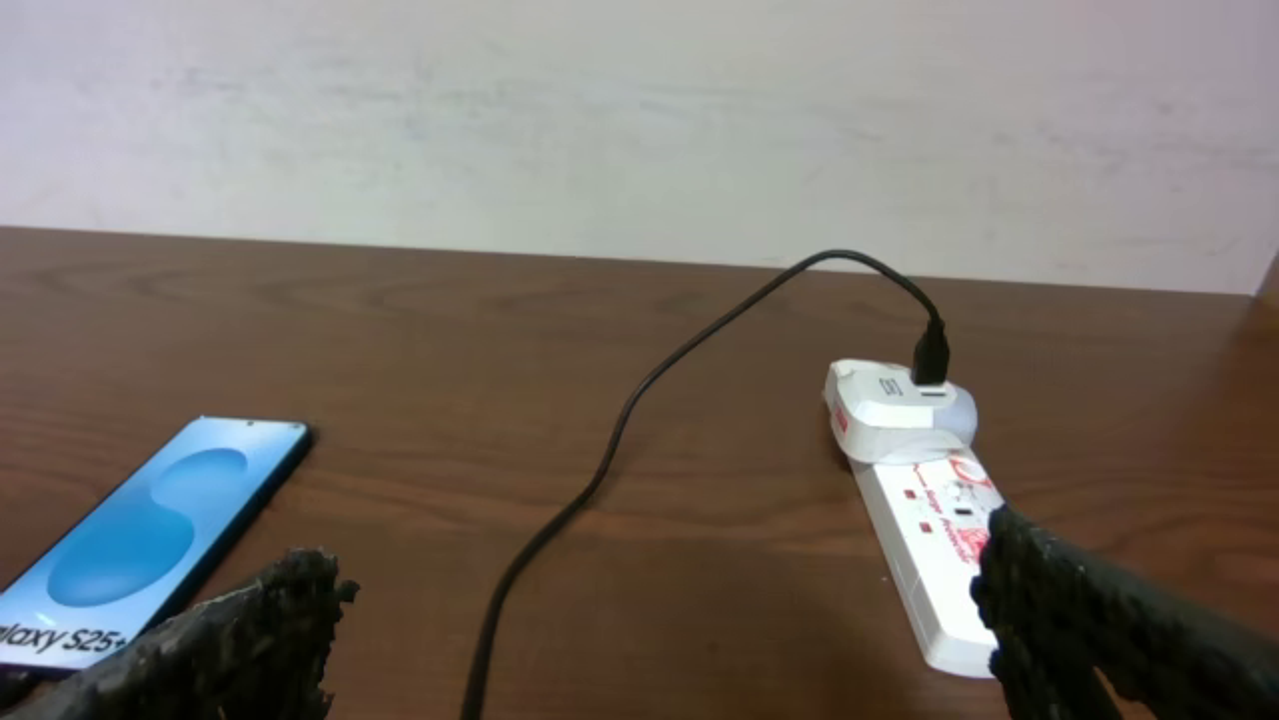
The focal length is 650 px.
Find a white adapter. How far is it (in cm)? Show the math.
Position in the image: (904, 427)
Opposite edges: (878, 533), (991, 487)
Apparent size = sqrt((991 - 878)^2 + (533 - 487)^2) = 122 px
Actual size ≈ 6.0 cm
Distance from the camera = focal length * actual size / apparent size = 650 * 6.0 / 122 = 32.0 cm
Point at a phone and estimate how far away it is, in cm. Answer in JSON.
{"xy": [126, 567], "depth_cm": 27.9}
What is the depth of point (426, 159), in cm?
58.0
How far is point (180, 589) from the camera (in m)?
0.273
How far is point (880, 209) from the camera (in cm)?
57.4
